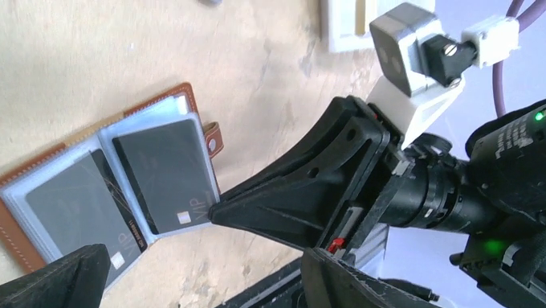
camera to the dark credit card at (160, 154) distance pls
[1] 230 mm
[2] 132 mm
1
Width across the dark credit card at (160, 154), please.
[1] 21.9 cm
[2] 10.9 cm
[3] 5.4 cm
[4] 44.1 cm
3
